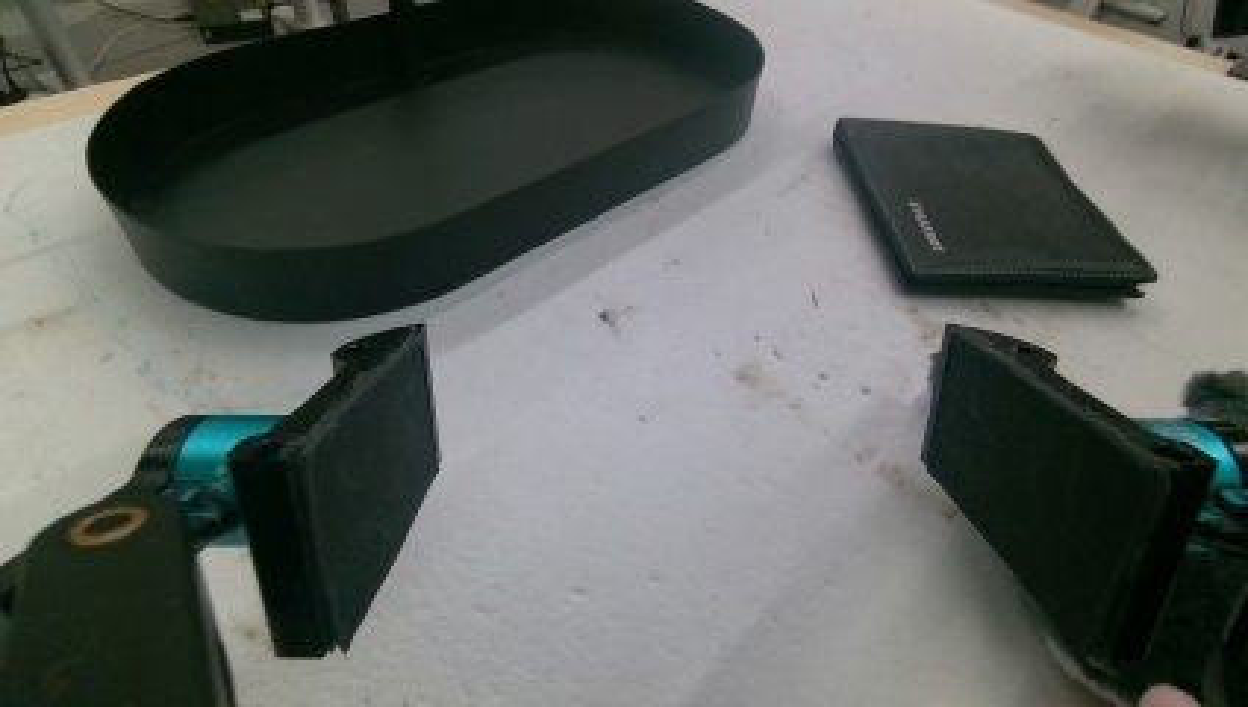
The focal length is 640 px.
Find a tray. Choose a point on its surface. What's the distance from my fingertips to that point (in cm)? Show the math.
Where the fingertips would meet: pixel (682, 390), depth: about 11.2 cm
Tray: pixel (348, 160), depth: about 27.0 cm
Ahead = object depth - fingertip depth = 27.0 - 11.2 = 15.8 cm
Right of the fingertips: about -12.7 cm
Down from the fingertips: about -8.8 cm
Total distance = sqrt(ahead^2 + right^2 + down^2) = sqrt(15.8^2 + (-12.7)^2 + (-8.8)^2) = 22.1 cm
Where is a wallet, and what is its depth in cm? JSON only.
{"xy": [990, 225], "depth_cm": 26.3}
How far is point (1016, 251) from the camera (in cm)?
25.0
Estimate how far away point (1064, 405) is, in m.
0.076
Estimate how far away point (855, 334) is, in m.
0.226
